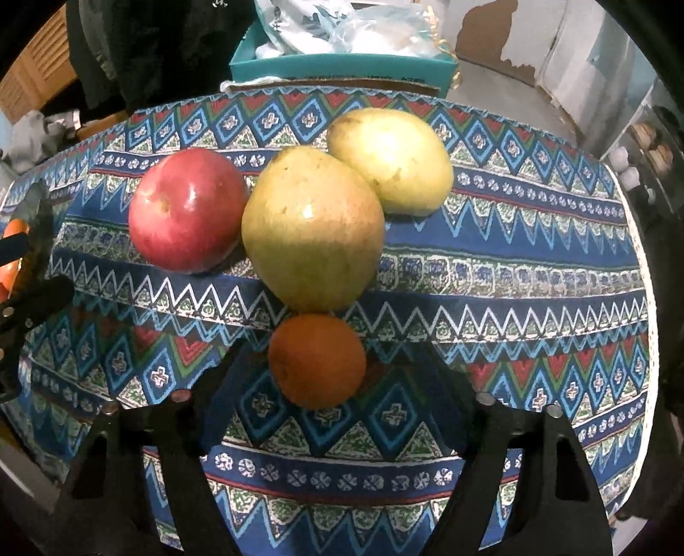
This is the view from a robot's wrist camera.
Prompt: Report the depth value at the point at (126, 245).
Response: Roughly 6.1 in

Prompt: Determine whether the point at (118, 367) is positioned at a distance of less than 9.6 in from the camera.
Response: Yep

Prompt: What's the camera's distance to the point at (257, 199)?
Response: Roughly 4.4 in

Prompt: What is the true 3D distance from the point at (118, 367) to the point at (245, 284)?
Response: Roughly 4.4 in

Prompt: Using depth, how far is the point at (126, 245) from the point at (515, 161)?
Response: Roughly 12.9 in

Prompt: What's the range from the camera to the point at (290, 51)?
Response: Roughly 12.7 in

